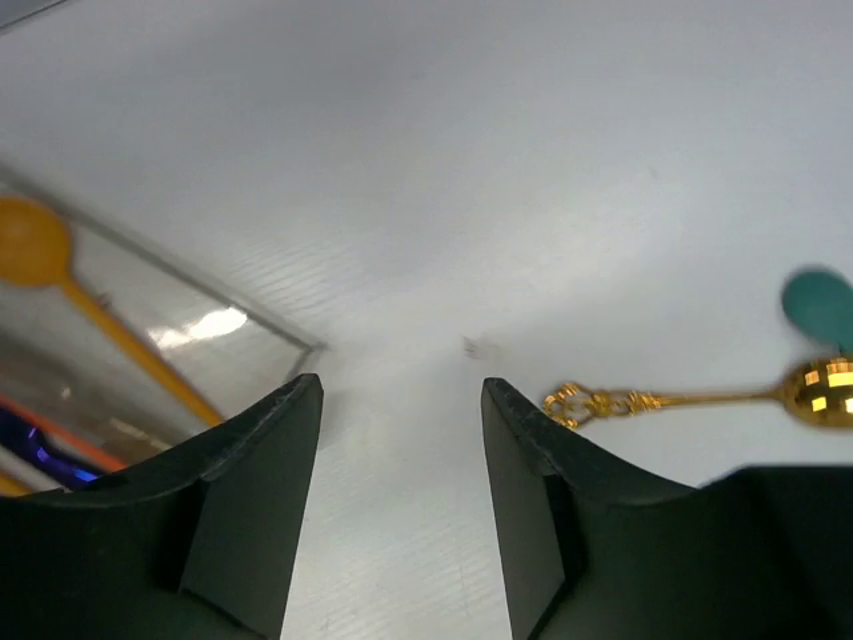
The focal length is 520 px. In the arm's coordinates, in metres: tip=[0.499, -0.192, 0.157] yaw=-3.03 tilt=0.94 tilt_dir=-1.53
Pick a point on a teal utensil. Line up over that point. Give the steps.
Teal utensil: pixel (816, 296)
Where the gripper would land: (386, 373)
Gap right in the picture ≈ 0.236 m
Gap up in the picture ≈ 0.043 m
Picture right, in the arm's axes = (cos(yaw), sin(yaw)) = (cos(-3.03), sin(-3.03)) = (-0.994, -0.111)
Picture up, in the arm's axes = (-sin(yaw), cos(yaw)) = (0.111, -0.994)
Move = gap right × picture right + gap up × picture up = 0.236 × (-0.994, -0.111) + 0.043 × (0.111, -0.994) = (-0.230, -0.069) m
Target = tip + move = (0.499, -0.192) + (-0.230, -0.069) = (0.269, -0.261) m
Length of the move = √((-0.230)² + (-0.069)²) = 0.240 m
Lined up to begin with (within 0.02 m)? 0.240 ≥ 0.02, so no
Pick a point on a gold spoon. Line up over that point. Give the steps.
Gold spoon: pixel (816, 392)
Where the gripper would land: (386, 373)
Gap right in the picture ≈ 0.234 m
Gap up in the picture ≈ -0.010 m
Picture right, in the arm's axes = (cos(yaw), sin(yaw)) = (cos(-3.03), sin(-3.03)) = (-0.994, -0.111)
Picture up, in the arm's axes = (-sin(yaw), cos(yaw)) = (0.111, -0.994)
Move = gap right × picture right + gap up × picture up = 0.234 × (-0.994, -0.111) + (-0.010) × (0.111, -0.994) = (-0.234, -0.016) m
Target = tip + move = (0.499, -0.192) + (-0.234, -0.016) = (0.265, -0.208) m
Length of the move = √((-0.234)² + (-0.016)²) = 0.235 m
Lined up to begin with (within 0.02 m)? 0.235 ≥ 0.02, so no
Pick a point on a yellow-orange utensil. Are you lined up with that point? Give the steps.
Yellow-orange utensil: pixel (36, 246)
Where the gripper would land: (386, 373)
Gap right in the picture ≈ -0.180 m
Gap up in the picture ≈ 0.064 m
Picture right, in the arm's axes = (cos(yaw), sin(yaw)) = (cos(-3.03), sin(-3.03)) = (-0.994, -0.111)
Picture up, in the arm's axes = (-sin(yaw), cos(yaw)) = (0.111, -0.994)
Move = gap right × picture right + gap up × picture up = -0.180 × (-0.994, -0.111) + 0.064 × (0.111, -0.994) = (0.186, -0.044) m
Target = tip + move = (0.499, -0.192) + (0.186, -0.044) = (0.685, -0.236) m
Length of the move = √(0.186² + (-0.044)²) = 0.191 m
Lined up (within 0.02 m)? 0.191 ≥ 0.02, so no
